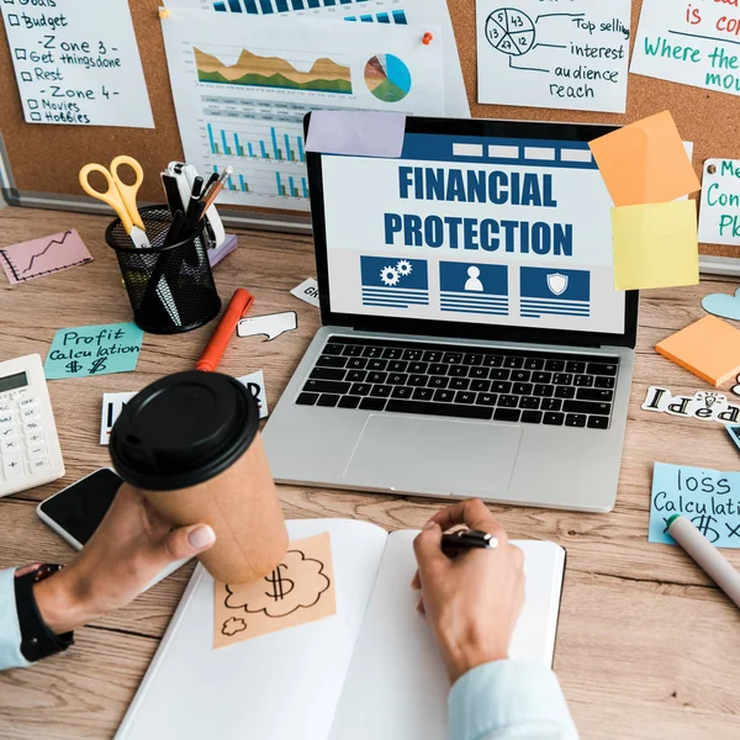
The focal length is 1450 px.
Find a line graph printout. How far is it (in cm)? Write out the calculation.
Pixel: (279, 90)
Opposite edges: (178, 112), (442, 61)
Size in pixels = √((442 - 178)² + (112 - 61)²) = 269 px
True size ≈ 25.8 cm
Depth = focal length × true size / size in pixels = 1450 × 25.8 / 269 = 139.1 cm
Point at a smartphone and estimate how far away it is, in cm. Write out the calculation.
Pixel: (86, 511)
Opposite edges: (54, 493), (181, 565)
Size in pixels = √((181 - 54)² + (565 - 493)²) = 146 px
True size ≈ 11.6 cm
Depth = focal length × true size / size in pixels = 1450 × 11.6 / 146 = 115.2 cm
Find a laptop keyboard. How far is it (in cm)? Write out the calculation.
Pixel: (464, 381)
Opposite edges: (311, 371), (612, 391)
Size in pixels = √((612 - 311)² + (391 - 371)²) = 302 px
True size ≈ 25.5 cm
Depth = focal length × true size / size in pixels = 1450 × 25.5 / 302 = 122.4 cm
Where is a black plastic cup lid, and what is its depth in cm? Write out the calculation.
Pixel: (183, 431)
Opposite edges: (114, 463), (254, 398)
Size in pixels = √((254 - 114)² + (463 - 398)²) = 154 px
True size ≈ 10.2 cm
Depth = focal length × true size / size in pixels = 1450 × 10.2 / 154 = 96.0 cm
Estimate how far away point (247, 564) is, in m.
1.048
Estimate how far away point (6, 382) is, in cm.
121.9
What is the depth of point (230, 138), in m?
1.438
